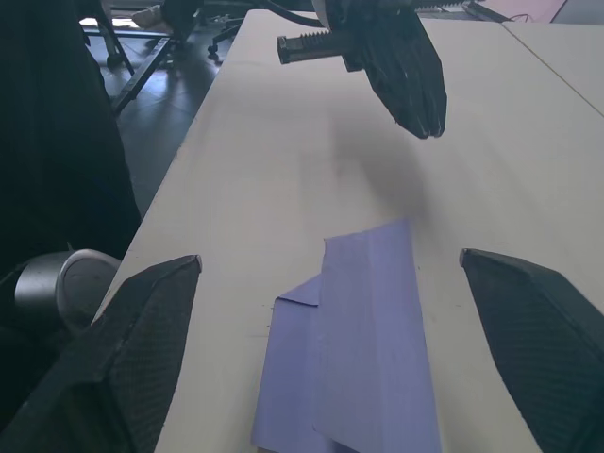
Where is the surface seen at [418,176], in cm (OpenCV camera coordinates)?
(8.4, -3.4, 26.6)

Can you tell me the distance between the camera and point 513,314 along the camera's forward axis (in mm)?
78

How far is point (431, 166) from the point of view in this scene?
0.274 meters

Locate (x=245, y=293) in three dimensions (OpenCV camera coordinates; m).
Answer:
(-0.029, 0.036, 0.192)

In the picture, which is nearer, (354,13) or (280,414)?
(280,414)

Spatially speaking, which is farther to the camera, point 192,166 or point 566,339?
point 192,166

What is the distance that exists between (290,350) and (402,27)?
0.173 m

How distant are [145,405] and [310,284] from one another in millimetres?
134

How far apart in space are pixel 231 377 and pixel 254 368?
10mm

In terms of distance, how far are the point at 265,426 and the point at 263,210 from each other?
12.6 centimetres

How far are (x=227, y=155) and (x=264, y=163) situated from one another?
0.096 ft

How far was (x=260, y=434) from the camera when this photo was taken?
0.144 meters

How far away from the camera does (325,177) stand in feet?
0.854

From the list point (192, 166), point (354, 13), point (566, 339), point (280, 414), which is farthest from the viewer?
point (192, 166)

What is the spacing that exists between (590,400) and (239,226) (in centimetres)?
18.8

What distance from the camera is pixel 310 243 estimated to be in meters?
0.217

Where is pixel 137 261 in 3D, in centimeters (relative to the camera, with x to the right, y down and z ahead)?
(-9.2, 2.1, 20.4)

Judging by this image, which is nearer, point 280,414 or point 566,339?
point 566,339

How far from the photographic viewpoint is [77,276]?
1.035 feet

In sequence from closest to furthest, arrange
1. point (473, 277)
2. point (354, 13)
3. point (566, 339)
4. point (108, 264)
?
1. point (566, 339)
2. point (473, 277)
3. point (354, 13)
4. point (108, 264)

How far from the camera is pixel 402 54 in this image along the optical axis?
0.615ft

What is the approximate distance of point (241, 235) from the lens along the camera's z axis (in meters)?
0.220

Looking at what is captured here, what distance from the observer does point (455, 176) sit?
26.8 centimetres
